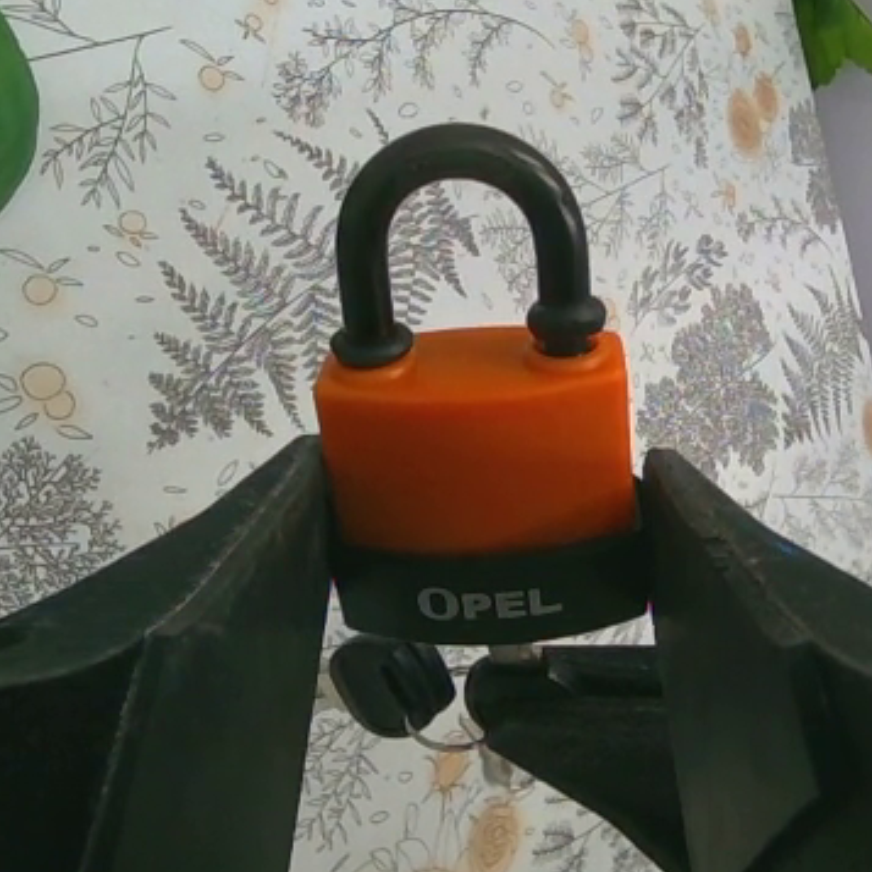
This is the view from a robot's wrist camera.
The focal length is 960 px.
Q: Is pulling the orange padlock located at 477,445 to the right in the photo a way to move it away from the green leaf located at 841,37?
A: no
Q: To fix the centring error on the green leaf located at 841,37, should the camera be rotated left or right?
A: right
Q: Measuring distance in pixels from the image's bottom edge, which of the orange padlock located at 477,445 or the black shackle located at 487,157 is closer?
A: the orange padlock
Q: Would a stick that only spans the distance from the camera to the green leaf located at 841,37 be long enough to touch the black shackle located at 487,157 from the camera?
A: yes
